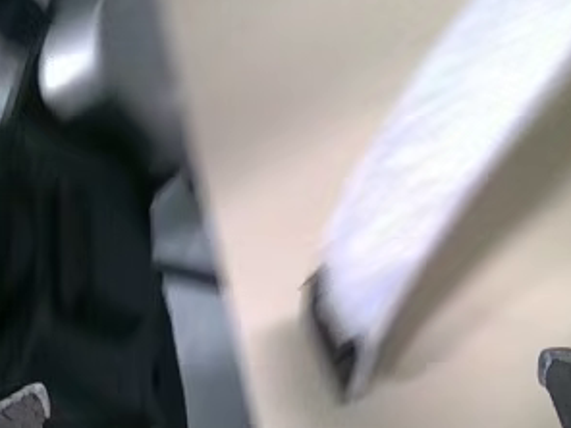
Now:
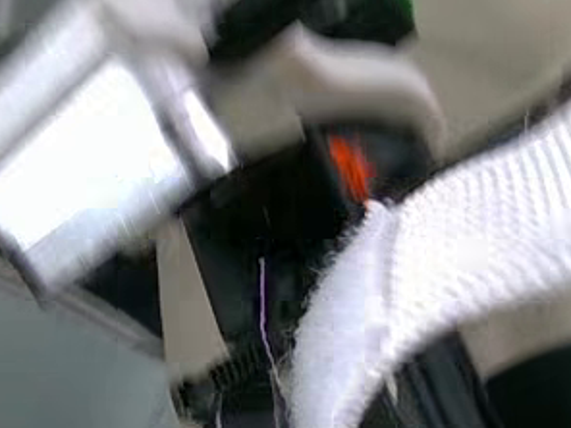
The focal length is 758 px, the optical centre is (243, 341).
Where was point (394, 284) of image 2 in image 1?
moved
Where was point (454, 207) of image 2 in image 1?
moved
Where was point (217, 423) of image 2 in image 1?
on the gripper
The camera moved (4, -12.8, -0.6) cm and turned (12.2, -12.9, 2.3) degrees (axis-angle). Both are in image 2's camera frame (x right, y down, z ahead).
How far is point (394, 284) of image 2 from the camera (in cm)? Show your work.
In image 1: it moved, so can't triangulate
Estimated depth ≈ 6.6 cm
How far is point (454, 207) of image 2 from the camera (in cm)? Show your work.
In image 1: it moved, so can't triangulate
Estimated depth ≈ 6.5 cm
